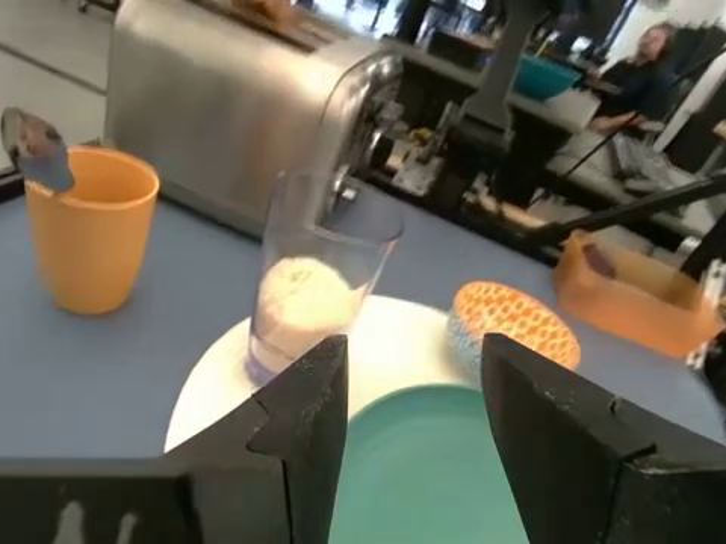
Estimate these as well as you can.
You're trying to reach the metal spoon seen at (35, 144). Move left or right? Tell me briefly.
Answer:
Confirmed: left.
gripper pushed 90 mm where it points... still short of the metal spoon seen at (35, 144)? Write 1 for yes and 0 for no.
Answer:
1
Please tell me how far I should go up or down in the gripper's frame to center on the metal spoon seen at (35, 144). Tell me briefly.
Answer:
Go 34 mm up.
